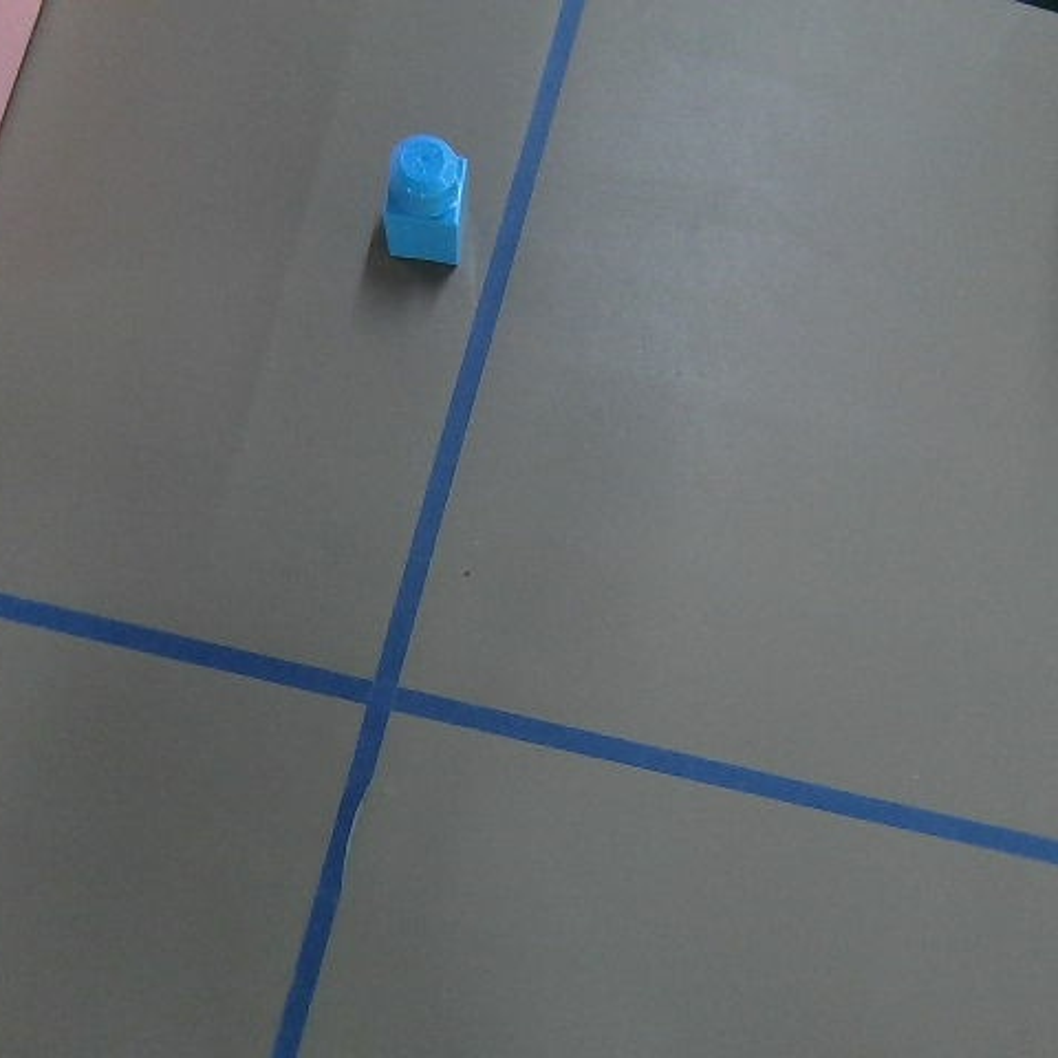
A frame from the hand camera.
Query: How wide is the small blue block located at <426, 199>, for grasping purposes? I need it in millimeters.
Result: roughly 31 mm
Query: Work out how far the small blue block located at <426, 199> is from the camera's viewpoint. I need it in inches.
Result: roughly 16 in
